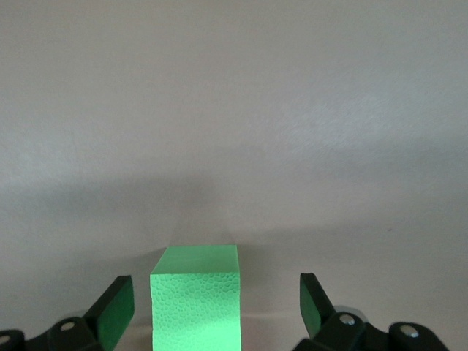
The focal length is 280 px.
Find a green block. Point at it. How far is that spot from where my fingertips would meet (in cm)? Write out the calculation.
Where the fingertips would meet: at (217, 279), depth ≈ 16.4 cm
Green block: at (195, 279), depth ≈ 18.4 cm
Ahead = object depth - fingertip depth = 18.4 - 16.4 = 2.0 cm
Right of the fingertips ≈ -1.5 cm
Down from the fingertips ≈ 0.7 cm
Distance = √(ahead² + right² + down²) = √(2.0² + (-1.5)² + 0.7²) = 2.6 cm
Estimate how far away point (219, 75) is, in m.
0.24
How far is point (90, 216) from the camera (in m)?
0.24
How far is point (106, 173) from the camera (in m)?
0.24
